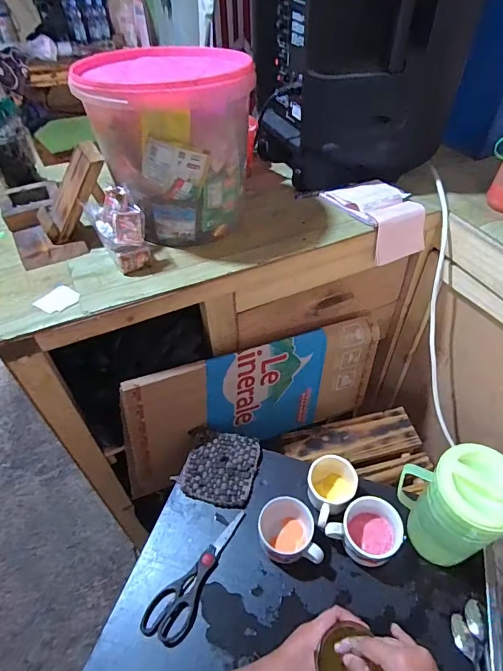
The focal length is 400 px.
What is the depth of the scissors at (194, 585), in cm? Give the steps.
Edges: (239, 511), (171, 647)
Actual span across the view ≈ 23.1 cm
Apparent span = sqrt((239 - 171)^2 + (647 - 511)^2) = 152 px
Distance from the camera = focal length * actual span / apparent span = 400 * 23.1 / 152 = 60.8 cm
